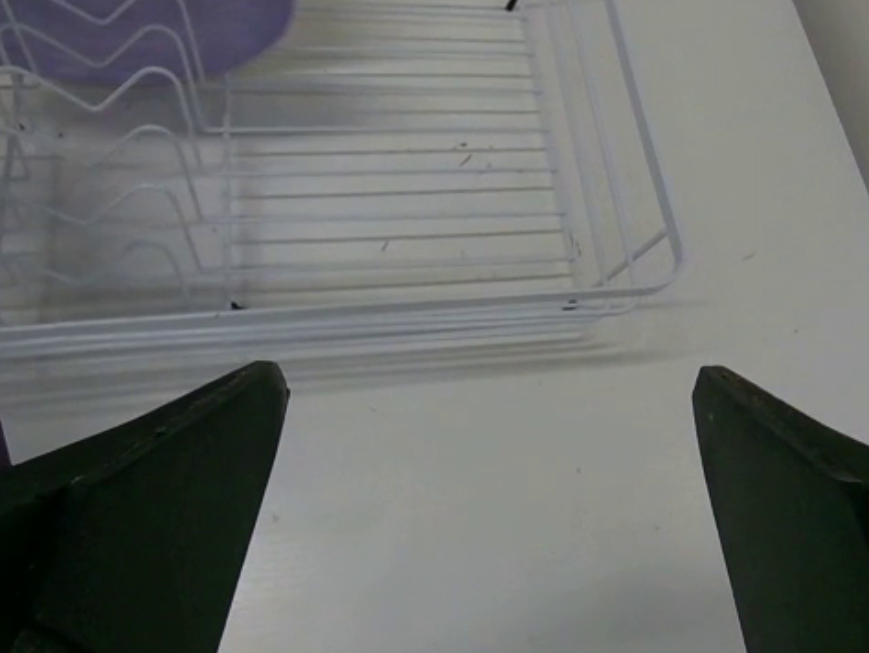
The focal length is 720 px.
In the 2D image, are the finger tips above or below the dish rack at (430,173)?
Below
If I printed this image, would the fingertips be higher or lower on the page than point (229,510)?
Higher
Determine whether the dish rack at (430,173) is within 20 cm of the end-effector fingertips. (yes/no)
No
